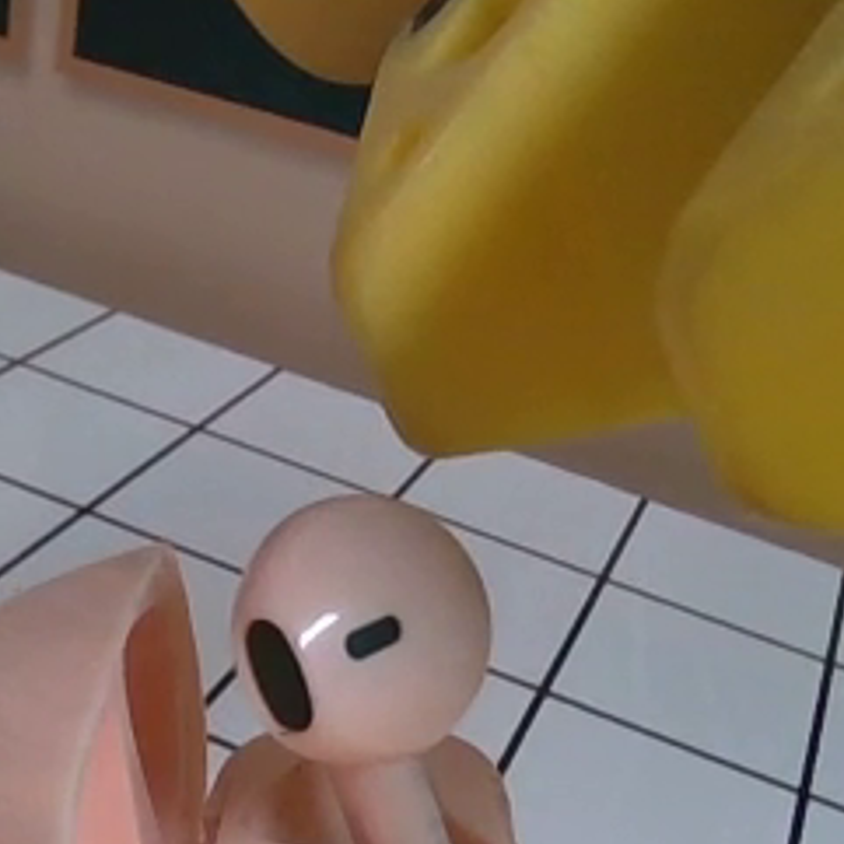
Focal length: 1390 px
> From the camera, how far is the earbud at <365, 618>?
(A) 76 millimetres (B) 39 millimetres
(A) 76 millimetres
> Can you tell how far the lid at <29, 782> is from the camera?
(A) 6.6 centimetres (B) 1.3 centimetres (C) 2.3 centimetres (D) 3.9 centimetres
(A) 6.6 centimetres
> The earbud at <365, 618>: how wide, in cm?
1.4 centimetres.
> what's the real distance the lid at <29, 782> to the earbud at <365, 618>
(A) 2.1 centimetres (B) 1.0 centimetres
(A) 2.1 centimetres
